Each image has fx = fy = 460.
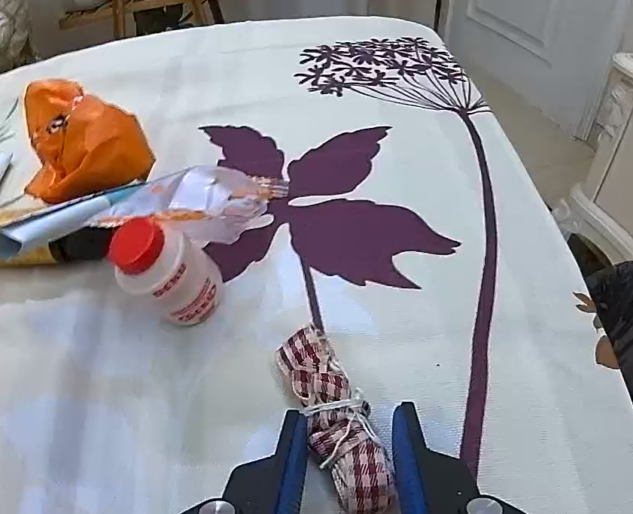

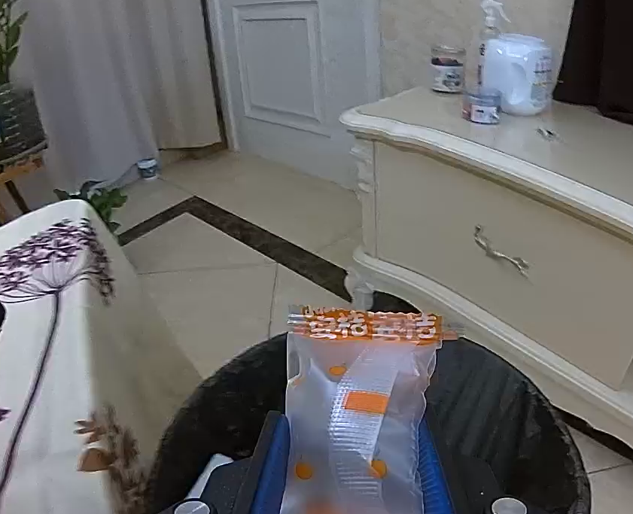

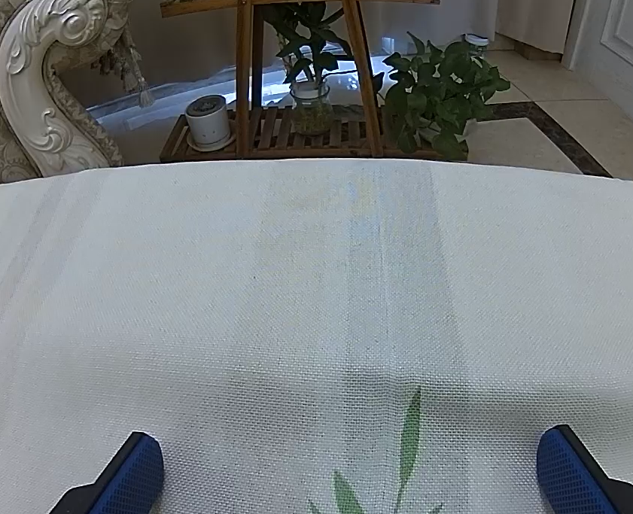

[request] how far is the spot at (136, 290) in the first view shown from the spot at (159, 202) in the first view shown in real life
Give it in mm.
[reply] 31 millimetres.
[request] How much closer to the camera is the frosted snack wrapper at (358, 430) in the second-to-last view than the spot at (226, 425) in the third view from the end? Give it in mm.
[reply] 26 millimetres.
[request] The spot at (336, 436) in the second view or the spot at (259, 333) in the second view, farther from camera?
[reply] The spot at (259, 333) in the second view.
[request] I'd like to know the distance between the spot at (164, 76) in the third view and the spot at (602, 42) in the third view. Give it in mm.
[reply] 1620 millimetres.
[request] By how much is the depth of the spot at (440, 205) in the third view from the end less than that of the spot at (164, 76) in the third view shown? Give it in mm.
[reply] 1227 millimetres.
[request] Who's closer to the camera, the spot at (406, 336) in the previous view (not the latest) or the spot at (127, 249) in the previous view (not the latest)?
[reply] The spot at (406, 336) in the previous view (not the latest).
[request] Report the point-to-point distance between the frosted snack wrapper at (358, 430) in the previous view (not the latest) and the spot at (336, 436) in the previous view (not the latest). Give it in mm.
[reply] 6 millimetres.
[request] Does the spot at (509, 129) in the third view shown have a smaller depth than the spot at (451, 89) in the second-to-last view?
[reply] Nope.
